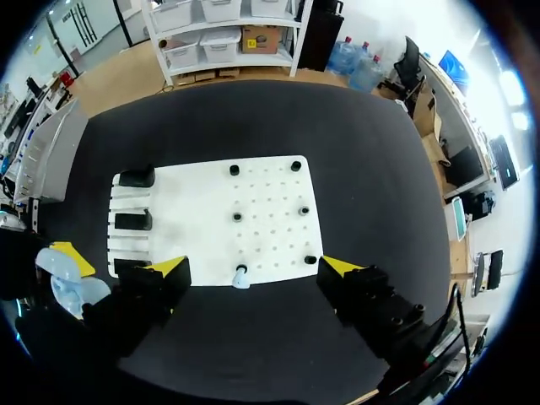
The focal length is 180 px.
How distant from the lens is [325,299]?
0.19m

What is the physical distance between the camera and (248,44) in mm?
1107

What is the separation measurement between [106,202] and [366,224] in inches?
15.77

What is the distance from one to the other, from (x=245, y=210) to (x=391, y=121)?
37.5cm

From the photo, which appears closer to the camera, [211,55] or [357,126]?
[357,126]

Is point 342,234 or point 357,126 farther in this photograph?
point 357,126

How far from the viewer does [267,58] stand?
1.22 metres

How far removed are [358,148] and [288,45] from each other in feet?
5.91

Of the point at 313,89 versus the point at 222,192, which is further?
the point at 313,89

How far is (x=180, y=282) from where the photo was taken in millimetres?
91

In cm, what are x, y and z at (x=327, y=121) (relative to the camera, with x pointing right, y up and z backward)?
(11.7, 12.8, -27.1)

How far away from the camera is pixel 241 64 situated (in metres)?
1.20

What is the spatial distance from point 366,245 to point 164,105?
1.340 feet

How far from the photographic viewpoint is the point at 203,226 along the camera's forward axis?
204 millimetres

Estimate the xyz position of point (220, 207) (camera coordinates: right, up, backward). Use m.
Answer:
(-0.047, -0.013, -0.212)

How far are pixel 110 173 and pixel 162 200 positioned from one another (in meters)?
0.14

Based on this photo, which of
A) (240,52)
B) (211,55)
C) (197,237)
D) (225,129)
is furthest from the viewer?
(240,52)

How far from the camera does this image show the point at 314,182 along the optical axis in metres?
0.23

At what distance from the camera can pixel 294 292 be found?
0.628 ft

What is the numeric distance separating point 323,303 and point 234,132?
0.879 feet

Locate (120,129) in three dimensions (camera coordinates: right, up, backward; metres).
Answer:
(-0.271, 0.131, -0.250)

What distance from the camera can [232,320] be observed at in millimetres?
177

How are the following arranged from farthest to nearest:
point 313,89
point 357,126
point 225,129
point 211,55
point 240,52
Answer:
point 240,52, point 211,55, point 313,89, point 357,126, point 225,129
